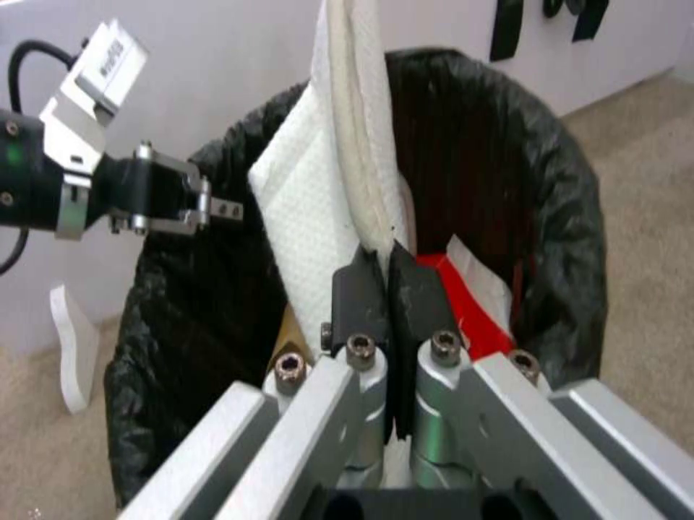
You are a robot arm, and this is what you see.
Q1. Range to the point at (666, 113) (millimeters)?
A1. Approximately 863 mm

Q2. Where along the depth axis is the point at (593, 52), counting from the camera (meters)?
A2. Approximately 0.83 m

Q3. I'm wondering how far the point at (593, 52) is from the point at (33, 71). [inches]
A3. Approximately 42 in

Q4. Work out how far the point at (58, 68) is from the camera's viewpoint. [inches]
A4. Approximately 18 in

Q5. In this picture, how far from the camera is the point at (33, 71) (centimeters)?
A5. Approximately 45 cm

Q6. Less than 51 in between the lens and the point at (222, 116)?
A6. Yep

